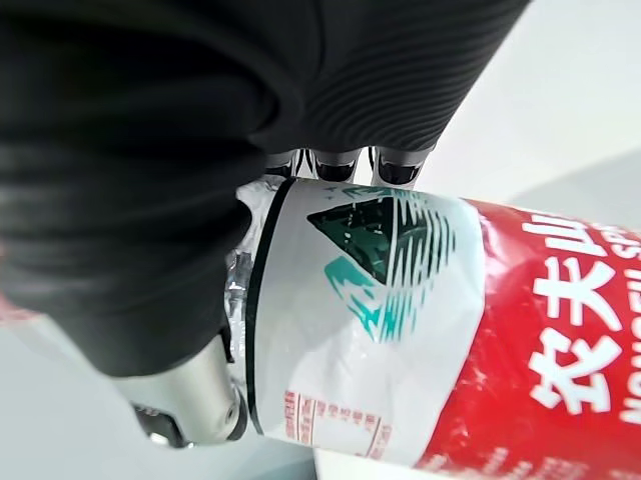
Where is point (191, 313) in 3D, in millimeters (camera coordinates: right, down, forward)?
(-23, 12, 59)

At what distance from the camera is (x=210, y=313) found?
6.3 cm

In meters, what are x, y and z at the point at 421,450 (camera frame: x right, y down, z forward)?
(0.030, 0.054, 0.082)

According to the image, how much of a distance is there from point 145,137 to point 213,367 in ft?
0.17

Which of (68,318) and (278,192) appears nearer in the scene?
(68,318)

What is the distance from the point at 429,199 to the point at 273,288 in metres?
0.06

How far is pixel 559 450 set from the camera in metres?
0.07

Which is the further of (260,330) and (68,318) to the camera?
(260,330)

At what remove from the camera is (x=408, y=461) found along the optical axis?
3.38 inches

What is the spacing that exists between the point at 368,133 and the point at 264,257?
0.137 feet

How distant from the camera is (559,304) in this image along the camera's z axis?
0.254 feet

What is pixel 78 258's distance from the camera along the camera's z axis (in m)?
0.05

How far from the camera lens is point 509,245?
85 millimetres

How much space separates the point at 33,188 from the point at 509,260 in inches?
3.99

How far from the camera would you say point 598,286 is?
0.08 metres

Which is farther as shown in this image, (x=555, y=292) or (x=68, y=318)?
(x=555, y=292)

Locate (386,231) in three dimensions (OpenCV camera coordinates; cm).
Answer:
(2.1, -0.6, 8.4)

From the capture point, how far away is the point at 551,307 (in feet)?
0.25

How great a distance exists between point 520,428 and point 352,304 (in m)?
0.05

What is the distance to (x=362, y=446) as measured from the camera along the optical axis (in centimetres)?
8.6

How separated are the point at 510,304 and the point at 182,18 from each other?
0.09 meters
